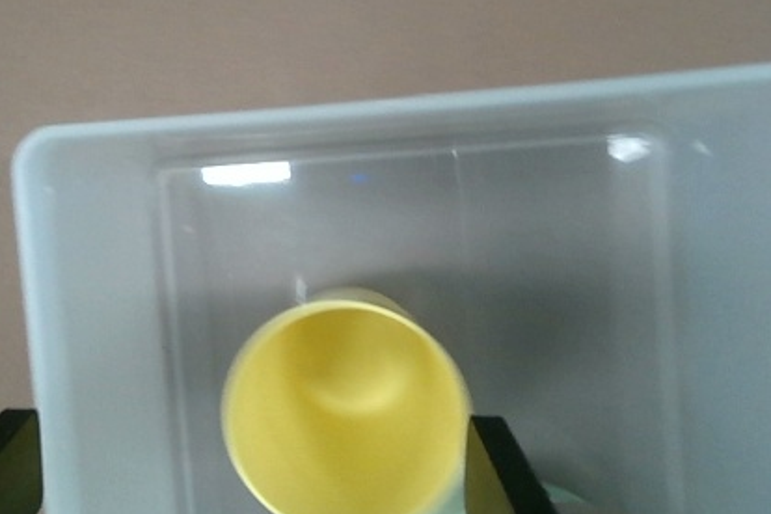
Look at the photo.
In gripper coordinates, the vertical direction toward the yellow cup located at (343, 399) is down.
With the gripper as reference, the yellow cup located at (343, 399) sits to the right.
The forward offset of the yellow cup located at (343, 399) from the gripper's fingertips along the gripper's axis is 135mm.
